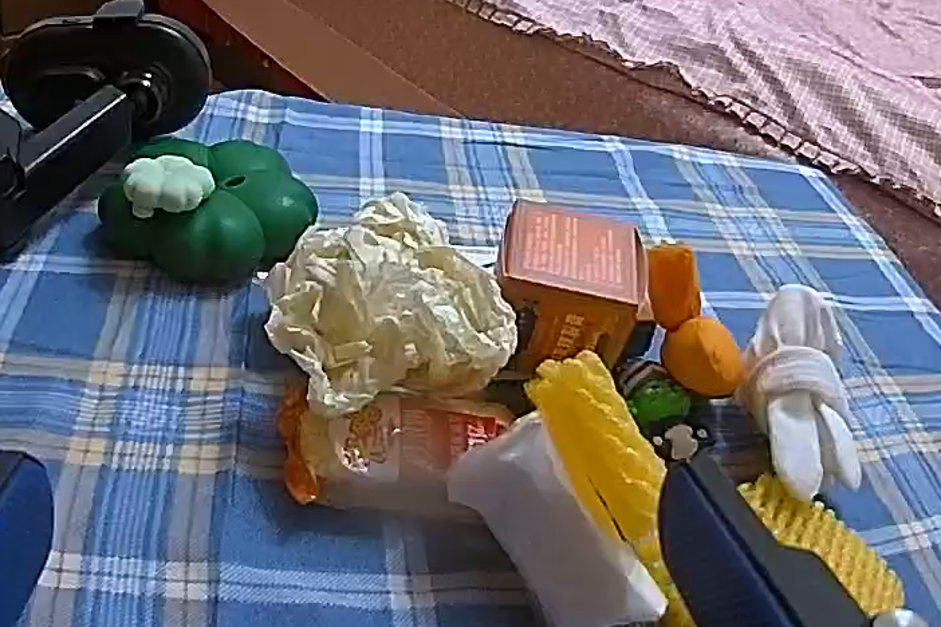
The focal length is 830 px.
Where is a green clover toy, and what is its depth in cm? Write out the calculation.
Location: (195, 211)
Edges: (98, 209), (316, 213)
Size in the image = √((316 - 98)² + (213 - 209)²) = 218 px
Actual size ≈ 9.6 cm
Depth = focal length · actual size / size in the image = 830 · 9.6 / 218 = 36.6 cm
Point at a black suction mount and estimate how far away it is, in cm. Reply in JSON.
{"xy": [105, 77], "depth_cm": 40.3}
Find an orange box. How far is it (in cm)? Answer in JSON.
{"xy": [567, 271], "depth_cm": 27.0}
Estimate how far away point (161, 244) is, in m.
0.33
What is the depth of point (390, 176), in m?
0.44
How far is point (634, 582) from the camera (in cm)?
20.4
